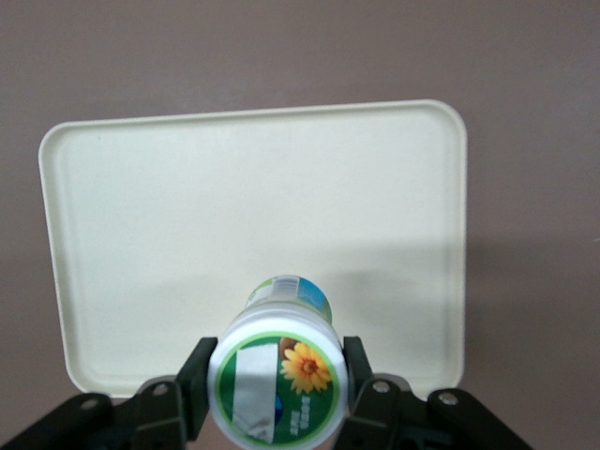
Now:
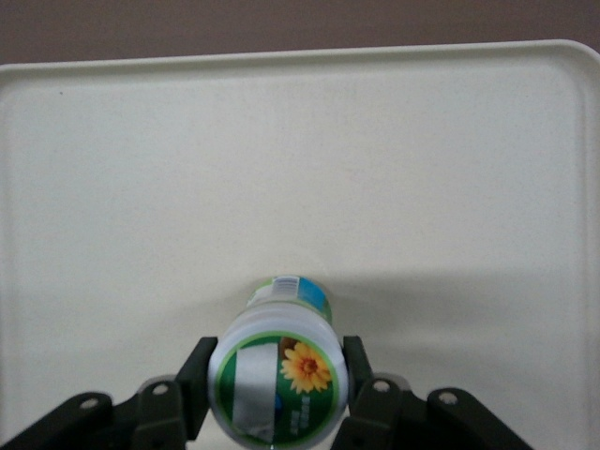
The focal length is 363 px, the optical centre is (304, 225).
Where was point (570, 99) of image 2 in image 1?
[438, 139]
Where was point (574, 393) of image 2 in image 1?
[437, 335]
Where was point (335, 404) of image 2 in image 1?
moved
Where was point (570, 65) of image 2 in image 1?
[438, 115]
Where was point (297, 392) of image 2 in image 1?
moved
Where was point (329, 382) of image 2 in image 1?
moved
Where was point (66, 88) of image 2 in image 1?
[104, 136]
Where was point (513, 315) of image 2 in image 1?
[397, 284]
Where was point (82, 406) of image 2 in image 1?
on the gripper
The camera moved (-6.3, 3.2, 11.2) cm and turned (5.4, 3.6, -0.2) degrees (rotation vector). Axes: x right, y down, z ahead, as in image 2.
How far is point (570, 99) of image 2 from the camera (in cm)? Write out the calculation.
Same point in image 1: (438, 139)
Lens distortion: small
Corrected for the turn = (438, 139) rotated by (-5.4, -3.6, 0.2) degrees = (411, 176)
Shift in x = 411 − 570 = -159 px
Pixels from centre = 411 − 304 = 107 px
Depth = (focal length × move right − pixels from centre × move ahead) / shift = (363 × (-6.3) − 107 × 11.2) / (-159) = (-2286.9 − 1198.4) / (-159) = -3485.3 / (-159) = 21.9 cm
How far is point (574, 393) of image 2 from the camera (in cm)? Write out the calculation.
Same point in image 1: (437, 335)
Lens distortion: small
Corrected for the turn = (437, 335) rotated by (-5.4, -3.6, 0.2) degrees = (415, 371)
Shift in x = 415 − 574 = -159 px
Pixels from centre = 415 − 304 = 111 px
Depth = (focal length × move right − pixels from centre × move ahead) / shift = (363 × (-6.3) − 111 × 11.2) / (-159) = (-2286.9 − 1243.2) / (-159) = -3530.1 / (-159) = 22.2 cm
